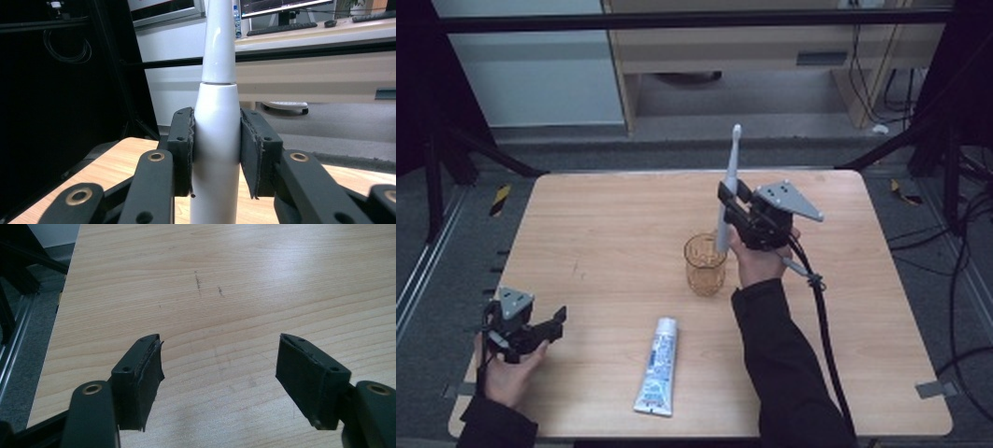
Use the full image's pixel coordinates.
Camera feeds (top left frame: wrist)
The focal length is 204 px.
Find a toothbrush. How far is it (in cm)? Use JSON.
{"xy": [217, 135], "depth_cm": 9.2}
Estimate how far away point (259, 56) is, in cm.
96.5
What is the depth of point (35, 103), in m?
1.045
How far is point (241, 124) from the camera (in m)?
0.098
